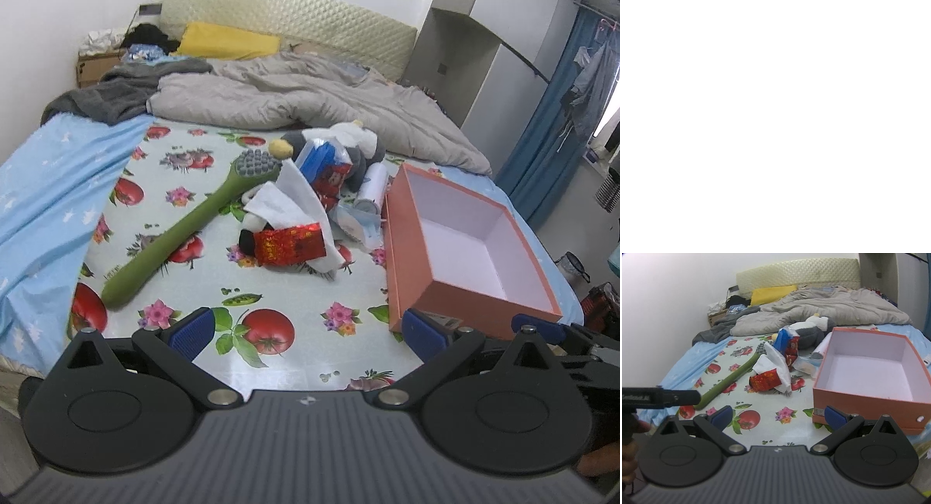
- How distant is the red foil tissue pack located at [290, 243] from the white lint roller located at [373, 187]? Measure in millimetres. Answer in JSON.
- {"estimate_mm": 268}
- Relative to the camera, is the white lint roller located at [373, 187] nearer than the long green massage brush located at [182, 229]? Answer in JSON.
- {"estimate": false}
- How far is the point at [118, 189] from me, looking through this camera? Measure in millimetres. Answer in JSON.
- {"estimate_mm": 431}
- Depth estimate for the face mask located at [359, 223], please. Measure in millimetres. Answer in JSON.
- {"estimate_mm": 541}
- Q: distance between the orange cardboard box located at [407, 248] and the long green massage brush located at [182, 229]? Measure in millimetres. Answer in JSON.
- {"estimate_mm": 351}
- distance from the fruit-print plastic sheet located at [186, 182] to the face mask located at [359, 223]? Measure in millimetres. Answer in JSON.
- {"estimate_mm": 347}
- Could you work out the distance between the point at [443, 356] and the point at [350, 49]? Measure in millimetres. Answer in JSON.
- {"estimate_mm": 2174}
